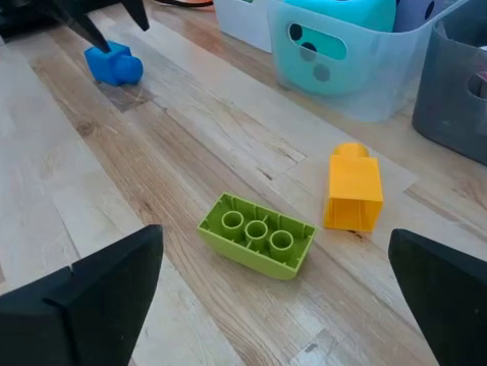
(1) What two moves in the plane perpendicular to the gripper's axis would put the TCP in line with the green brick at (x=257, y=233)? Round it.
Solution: 1 centimeter left, 4 centimeters down
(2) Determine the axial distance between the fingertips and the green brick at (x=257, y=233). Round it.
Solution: 8 centimeters
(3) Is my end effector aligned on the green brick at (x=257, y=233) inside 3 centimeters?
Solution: no
